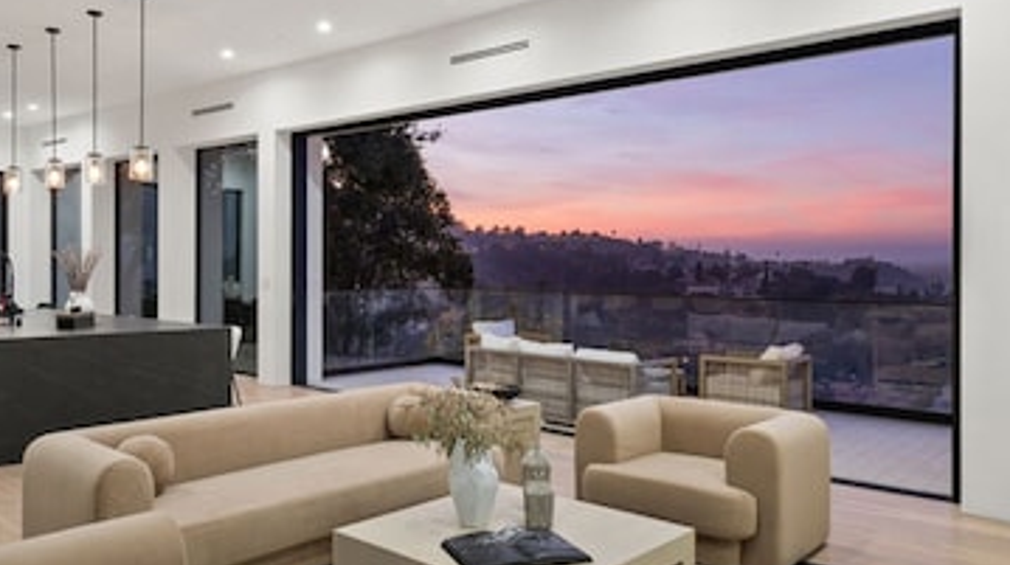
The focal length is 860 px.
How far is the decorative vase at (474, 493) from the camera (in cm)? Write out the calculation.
Endpoints: (465, 447), (465, 530)
Actual size ≈ 29.8 cm
Size in the image = 530 - 447 = 83 px
Distance = focal length * actual size / size in the image = 860 * 29.8 / 83 = 308.8 cm
